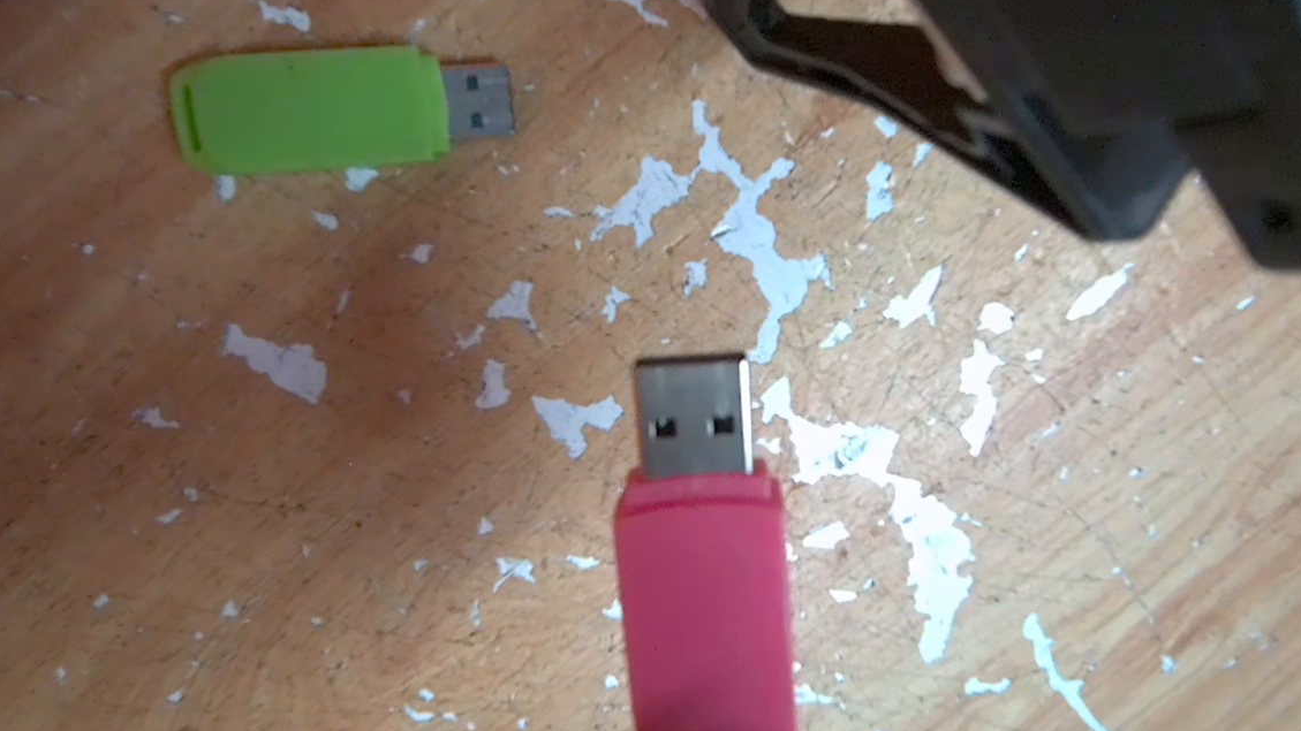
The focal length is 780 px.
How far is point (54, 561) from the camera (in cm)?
14.5
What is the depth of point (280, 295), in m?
0.143
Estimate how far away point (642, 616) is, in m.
0.081
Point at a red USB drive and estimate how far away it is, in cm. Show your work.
Location: (705, 505)
Opposite edges: (623, 608), (788, 597)
Apparent size = √((788 − 623)² + (608 − 597)²) = 165 px
Real size ≈ 1.7 cm
Depth = focal length × real size ÷ apparent size = 780 × 1.7 ÷ 165 = 8.0 cm
